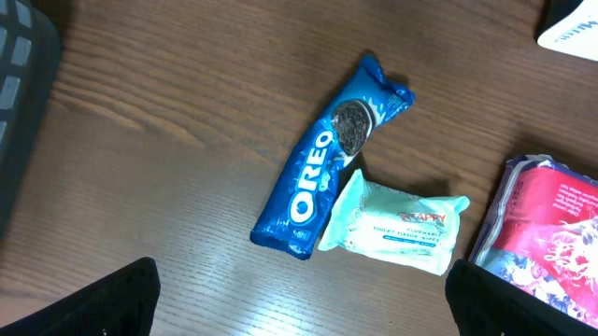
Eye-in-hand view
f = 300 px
1. Is the blue Oreo pack at (370, 101) left or right of the gripper, and by how much?
a: right 2.3 in b: left 2.3 in
a
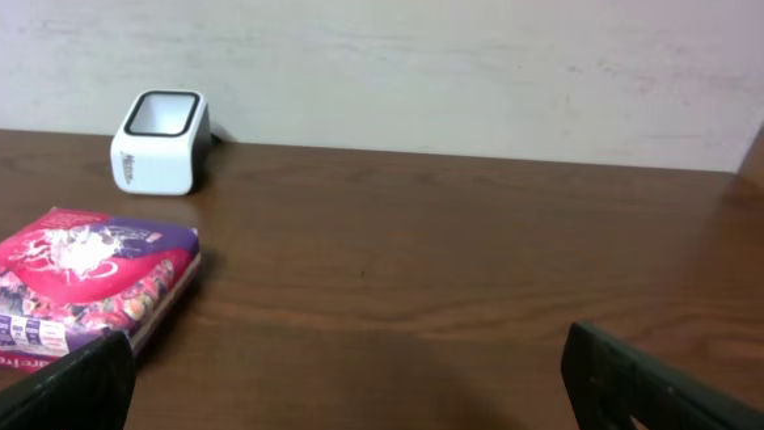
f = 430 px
2. Is the packet at (87, 277) left or right of the gripper, and by how much?
a: right 6.6 in b: left 6.6 in
b
